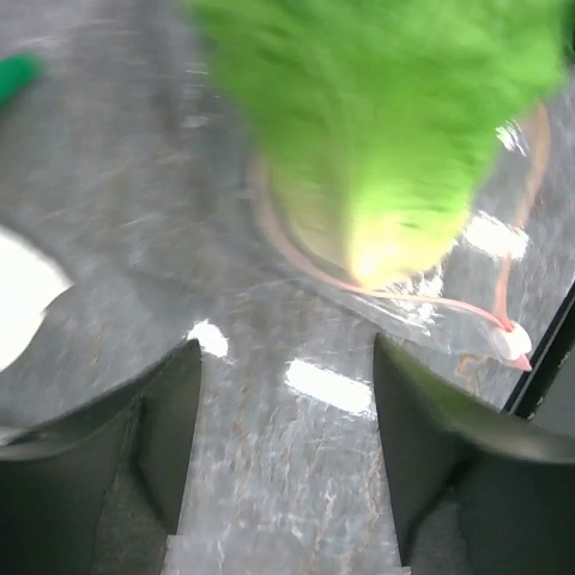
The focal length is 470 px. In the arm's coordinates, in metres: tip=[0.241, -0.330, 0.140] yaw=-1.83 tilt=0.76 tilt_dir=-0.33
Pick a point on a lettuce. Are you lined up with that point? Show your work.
Lettuce: pixel (381, 119)
Where the gripper would land, going straight down: (274, 294)
Offset right in the picture ≈ 0.030 m
Offset up in the picture ≈ 0.071 m
Picture right, in the arm's axes = (cos(yaw), sin(yaw)) = (cos(-1.83), sin(-1.83)) = (-0.256, -0.967)
Picture up, in the arm's axes = (-sin(yaw), cos(yaw)) = (0.967, -0.256)
Move = offset right * picture right + offset up * picture up = 0.030 * (-0.256, -0.967) + 0.071 * (0.967, -0.256) = (0.061, -0.047) m
Target = tip + move = (0.241, -0.330) + (0.061, -0.047) = (0.302, -0.377) m
Length of the move = sqrt(0.061^2 + (-0.047)^2) = 0.077 m
Lined up (within 0.02 m)? 0.077 >= 0.02, so no
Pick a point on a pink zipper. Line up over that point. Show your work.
Pink zipper: pixel (503, 288)
Where the gripper would land, going straight down: (274, 294)
Offset right in the picture ≈ 0.140 m
Offset up in the picture ≈ 0.002 m
Picture right, in the arm's axes = (cos(yaw), sin(yaw)) = (cos(-1.83), sin(-1.83)) = (-0.256, -0.967)
Picture up, in the arm's axes = (-sin(yaw), cos(yaw)) = (0.967, -0.256)
Move = offset right * picture right + offset up * picture up = 0.140 * (-0.256, -0.967) + 0.002 * (0.967, -0.256) = (-0.034, -0.136) m
Target = tip + move = (0.241, -0.330) + (-0.034, -0.136) = (0.207, -0.466) m
Length of the move = sqrt((-0.034)^2 + (-0.136)^2) = 0.140 m
Lined up before moving (within 0.02 m)? 0.140 >= 0.02, so no
